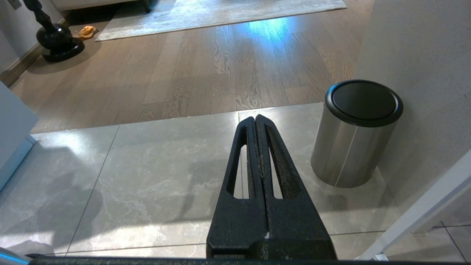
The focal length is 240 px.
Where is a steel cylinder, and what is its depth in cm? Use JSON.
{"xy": [355, 132], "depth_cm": 63.9}
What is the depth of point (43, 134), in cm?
116.1
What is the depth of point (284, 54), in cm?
141.1
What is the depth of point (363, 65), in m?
0.897
